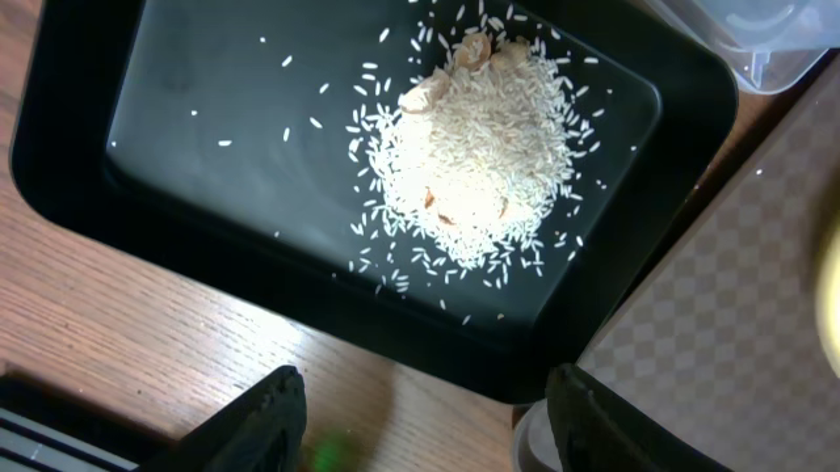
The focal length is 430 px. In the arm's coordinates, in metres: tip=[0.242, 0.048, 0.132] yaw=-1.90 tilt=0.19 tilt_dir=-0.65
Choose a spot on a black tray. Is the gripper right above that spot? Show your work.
Black tray: pixel (188, 202)
Spot straight below the gripper: (406, 228)
Error right in the image ≈ -0.114 m
Error up in the image ≈ 0.014 m
Image right, in the arm's axes = (cos(yaw), sin(yaw)) = (cos(-1.90), sin(-1.90)) = (-0.323, -0.946)
Image up, in the arm's axes = (-sin(yaw), cos(yaw)) = (0.946, -0.323)
Move = error right · image right + error up · image up = -0.114 · (-0.323, -0.946) + 0.014 · (0.946, -0.323) = (0.050, 0.103) m
Goal = tip + move = (0.242, 0.048) + (0.050, 0.103) = (0.292, 0.151) m
Length of the move = √(0.050² + 0.103²) = 0.114 m
Lined up (within 0.02 m)? 0.114 ≥ 0.02, so no
